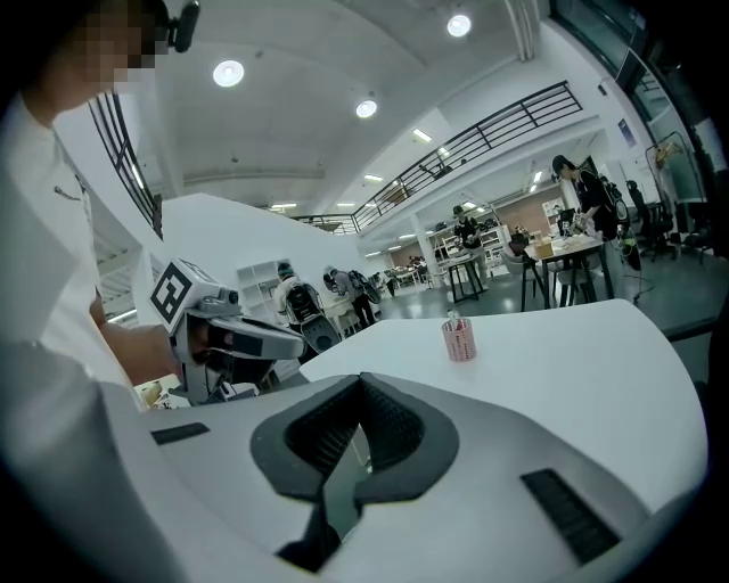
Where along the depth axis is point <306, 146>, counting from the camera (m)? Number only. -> 4.137
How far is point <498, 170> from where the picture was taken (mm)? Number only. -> 2802
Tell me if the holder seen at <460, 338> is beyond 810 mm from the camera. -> no
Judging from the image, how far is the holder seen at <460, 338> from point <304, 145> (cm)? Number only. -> 603.4
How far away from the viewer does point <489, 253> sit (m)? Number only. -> 4.187
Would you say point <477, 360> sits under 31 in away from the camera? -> yes
